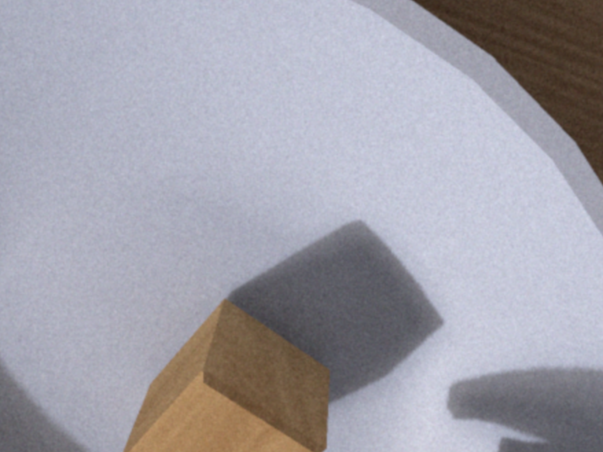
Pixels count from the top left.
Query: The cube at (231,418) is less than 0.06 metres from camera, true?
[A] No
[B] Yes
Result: [A]
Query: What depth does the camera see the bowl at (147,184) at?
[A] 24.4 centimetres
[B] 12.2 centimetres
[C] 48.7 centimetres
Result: [B]
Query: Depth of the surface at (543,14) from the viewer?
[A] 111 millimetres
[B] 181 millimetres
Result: [A]
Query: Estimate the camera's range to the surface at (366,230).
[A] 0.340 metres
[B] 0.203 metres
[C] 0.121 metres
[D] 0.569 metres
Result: [C]
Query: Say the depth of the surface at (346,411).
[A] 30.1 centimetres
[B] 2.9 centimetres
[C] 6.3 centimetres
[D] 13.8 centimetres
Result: [D]
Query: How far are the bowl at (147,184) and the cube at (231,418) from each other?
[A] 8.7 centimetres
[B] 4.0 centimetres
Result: [B]
